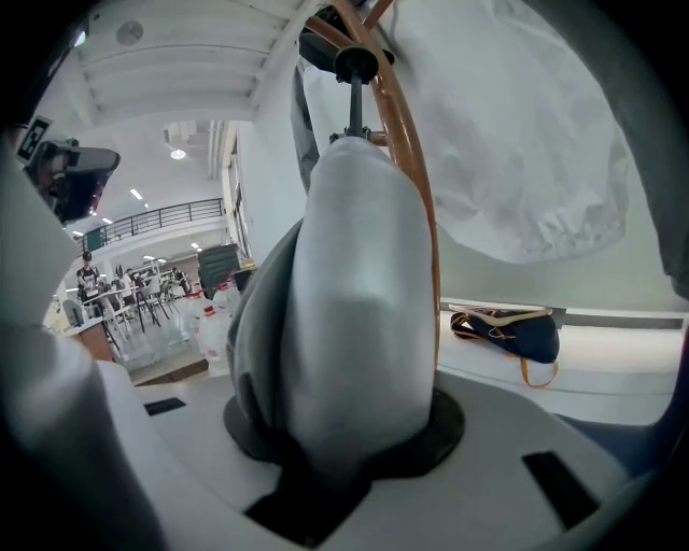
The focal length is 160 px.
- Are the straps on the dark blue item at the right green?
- No, its straps are orange.
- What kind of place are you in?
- It is a bright, white-walled indoor space with a high ceiling and a railed upper level.
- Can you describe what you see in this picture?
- A fisheye view shows a large silver-grey rounded object in the middle with a curved brown bar behind it, a pale crinkled sheet at the upper right, a dark blue bag-like item with orange straps below that, and a bright room with clear bottles and a person in the background on the left.
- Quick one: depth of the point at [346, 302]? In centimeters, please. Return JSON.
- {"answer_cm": 5.7}
